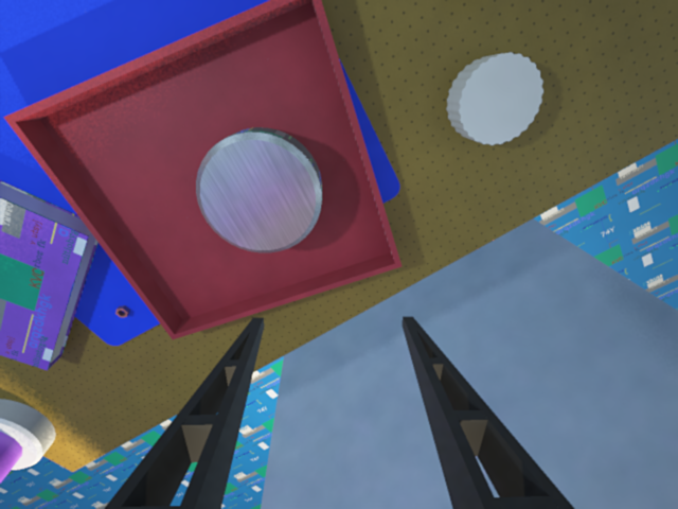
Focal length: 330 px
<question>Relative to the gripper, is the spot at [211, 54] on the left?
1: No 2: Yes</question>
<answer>2</answer>
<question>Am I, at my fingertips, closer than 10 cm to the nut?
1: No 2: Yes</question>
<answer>1</answer>
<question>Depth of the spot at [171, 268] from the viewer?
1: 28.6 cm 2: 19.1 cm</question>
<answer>1</answer>
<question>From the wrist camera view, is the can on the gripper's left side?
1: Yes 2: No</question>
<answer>1</answer>
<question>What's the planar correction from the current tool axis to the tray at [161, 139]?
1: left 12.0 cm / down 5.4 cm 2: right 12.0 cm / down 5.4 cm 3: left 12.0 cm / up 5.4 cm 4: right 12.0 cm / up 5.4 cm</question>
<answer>3</answer>
